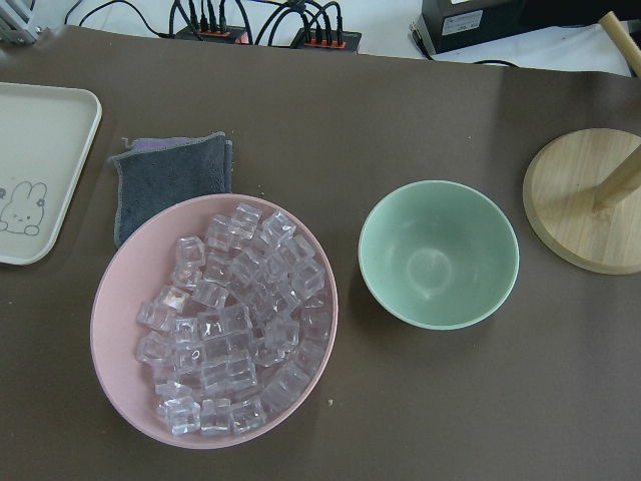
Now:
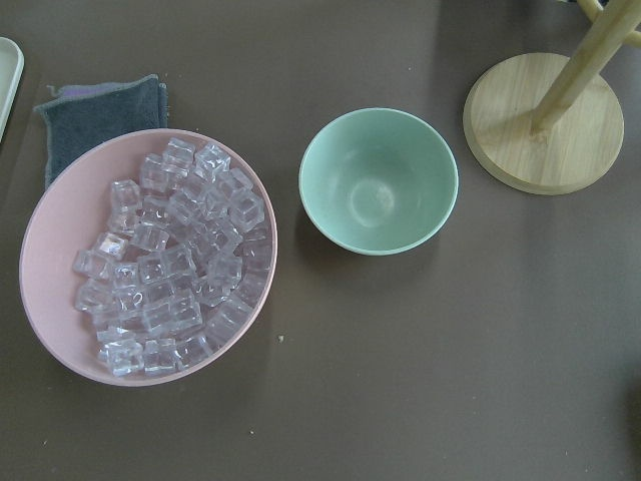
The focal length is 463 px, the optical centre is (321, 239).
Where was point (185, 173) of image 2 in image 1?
[250, 236]
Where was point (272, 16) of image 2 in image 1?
[337, 80]
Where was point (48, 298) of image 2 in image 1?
[113, 349]
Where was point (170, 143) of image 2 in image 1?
[238, 208]
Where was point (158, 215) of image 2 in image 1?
[221, 273]
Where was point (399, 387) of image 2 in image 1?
[448, 464]
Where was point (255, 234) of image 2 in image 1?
[314, 301]
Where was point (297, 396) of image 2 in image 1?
[344, 463]
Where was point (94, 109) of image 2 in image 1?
[164, 162]
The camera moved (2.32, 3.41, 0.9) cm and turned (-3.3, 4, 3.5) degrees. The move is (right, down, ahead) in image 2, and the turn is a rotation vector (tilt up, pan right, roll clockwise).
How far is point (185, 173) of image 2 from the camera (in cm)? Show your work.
Match in image 1: (250, 236)
Lens distortion: small
Without the rotation = (250, 236) rotated by (3.3, -4, -3.5) degrees = (215, 214)
Parallax in y = 214 − 173 = 41 px
Pixels from centre = 214 − 239 = -25 px
Depth = (focal length × move down − pixels from centre × move ahead) / parallax = (463 × 3.41 − (-25) × 0.9) / 41 = (1578.83 − (-22.5)) / 41 = 1601.33 / 41 = 39.1 cm
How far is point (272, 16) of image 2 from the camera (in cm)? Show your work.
Match in image 1: (337, 80)
Lens distortion: small
Without the rotation = (337, 80) rotated by (3.3, -4, -3.5) degrees = (294, 50)
Parallax in y = 50 − 16 = 34 px
Pixels from centre = 50 − 239 = -189 px
Depth = (focal length × move down − pixels from centre × move ahead) / parallax = (463 × 3.41 − (-189) × 0.9) / 34 = (1578.83 − (-170.1)) / 34 = 1748.93 / 34 = 51.4 cm
